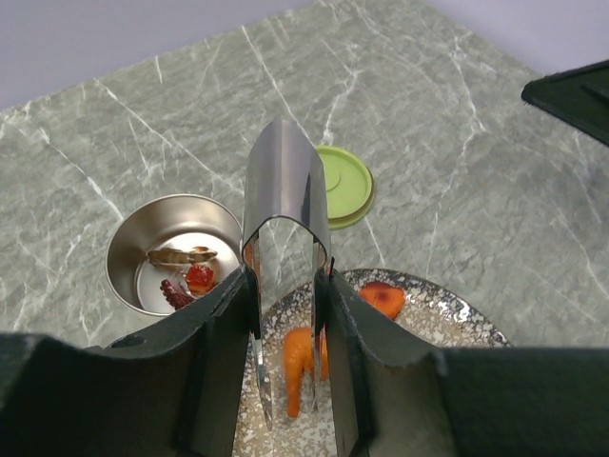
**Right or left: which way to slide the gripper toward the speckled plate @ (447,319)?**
Right, I think.

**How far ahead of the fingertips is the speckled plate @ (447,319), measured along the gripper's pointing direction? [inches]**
Approximately 3.1 in.

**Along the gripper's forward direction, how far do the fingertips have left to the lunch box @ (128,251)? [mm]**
It's 114 mm.

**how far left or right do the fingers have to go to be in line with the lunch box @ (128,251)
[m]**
About 0.152 m to the left.

